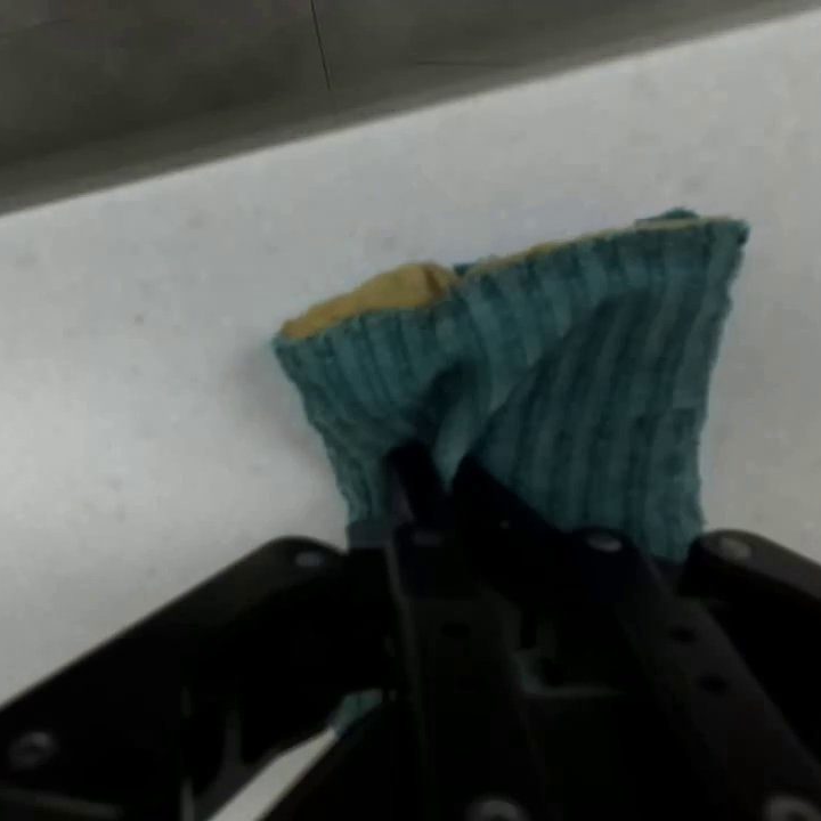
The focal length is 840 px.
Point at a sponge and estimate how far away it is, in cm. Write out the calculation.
Location: (585, 399)
Edges: (280, 366), (710, 388)
Size in pixels = √((710 - 280)² + (388 - 366)²) = 431 px
True size ≈ 7.7 cm
Depth = focal length × true size / size in pixels = 840 × 7.7 / 431 = 15.0 cm
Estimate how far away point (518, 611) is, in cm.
12.6
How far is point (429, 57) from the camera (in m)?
0.961
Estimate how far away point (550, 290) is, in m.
0.139
